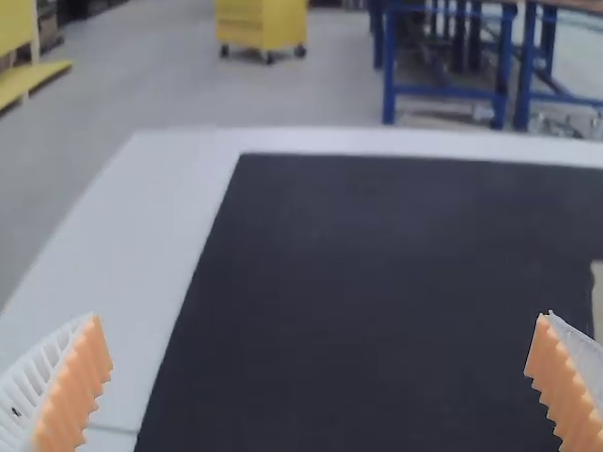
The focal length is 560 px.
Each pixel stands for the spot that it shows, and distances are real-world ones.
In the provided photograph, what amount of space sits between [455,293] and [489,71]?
13.373ft

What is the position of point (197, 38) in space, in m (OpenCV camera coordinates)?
(-1.119, -1.993, 5.536)

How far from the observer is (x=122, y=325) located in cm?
61.1

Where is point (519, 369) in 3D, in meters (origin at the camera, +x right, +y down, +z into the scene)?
(0.227, 0.150, 0.527)

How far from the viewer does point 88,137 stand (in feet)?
10.768

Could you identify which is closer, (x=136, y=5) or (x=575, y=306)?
(x=575, y=306)

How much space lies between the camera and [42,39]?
564.0 cm

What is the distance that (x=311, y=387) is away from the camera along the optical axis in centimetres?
52.3

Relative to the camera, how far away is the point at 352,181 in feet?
2.943

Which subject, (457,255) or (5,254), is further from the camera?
(5,254)

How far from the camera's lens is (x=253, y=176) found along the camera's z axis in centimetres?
92.3

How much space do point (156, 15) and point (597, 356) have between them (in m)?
7.853

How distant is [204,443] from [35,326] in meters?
0.289

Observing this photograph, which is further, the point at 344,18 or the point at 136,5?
the point at 136,5

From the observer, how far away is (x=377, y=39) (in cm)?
451.6

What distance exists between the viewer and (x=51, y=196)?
103.79 inches

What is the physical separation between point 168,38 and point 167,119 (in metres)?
2.651

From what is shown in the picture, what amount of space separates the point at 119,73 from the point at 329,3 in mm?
3547

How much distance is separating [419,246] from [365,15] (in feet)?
21.043

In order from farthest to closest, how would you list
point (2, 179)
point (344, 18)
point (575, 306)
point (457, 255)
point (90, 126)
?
point (344, 18)
point (90, 126)
point (2, 179)
point (457, 255)
point (575, 306)

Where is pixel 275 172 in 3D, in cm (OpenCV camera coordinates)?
(-4.4, -9.1, 93.6)

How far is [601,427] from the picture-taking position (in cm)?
8.5

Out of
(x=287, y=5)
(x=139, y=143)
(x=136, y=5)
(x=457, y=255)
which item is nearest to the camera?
(x=457, y=255)
